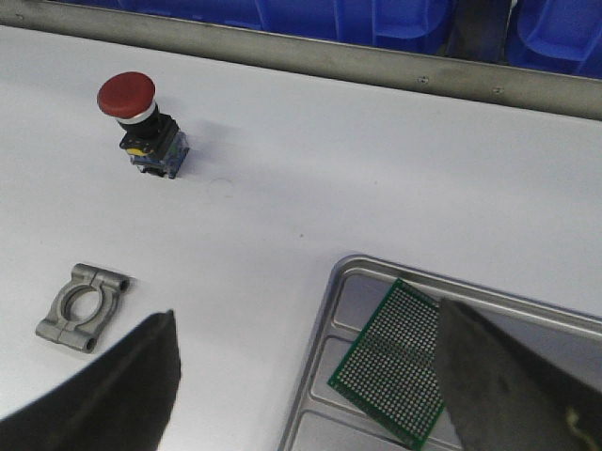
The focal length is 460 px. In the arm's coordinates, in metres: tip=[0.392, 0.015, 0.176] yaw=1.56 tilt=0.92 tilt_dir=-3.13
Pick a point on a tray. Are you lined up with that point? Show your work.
Tray: at (324, 423)
Going straight down, the gripper lands at: (321, 432)
Error right in the picture ~ 0.002 m
Error up in the picture ~ 0.004 m
Picture right, in the arm's axes = (cos(yaw), sin(yaw)) = (cos(1.56), sin(1.56)) = (0.011, 1.000)
Picture up, in the arm's axes = (-sin(yaw), cos(yaw)) = (-1.000, 0.011)
Move = error right * picture right + error up * picture up = 0.002 * (0.011, 1.000) + 0.004 * (-1.000, 0.011) = (-0.004, 0.002) m
New position = tip + move = (0.392, 0.015) + (-0.004, 0.002) = (0.388, 0.017) m
Distance to move = sqrt((-0.004)**2 + 0.002**2) = 0.004 m
Lined up (within 0.02 m)? 0.004 < 0.02, so yes
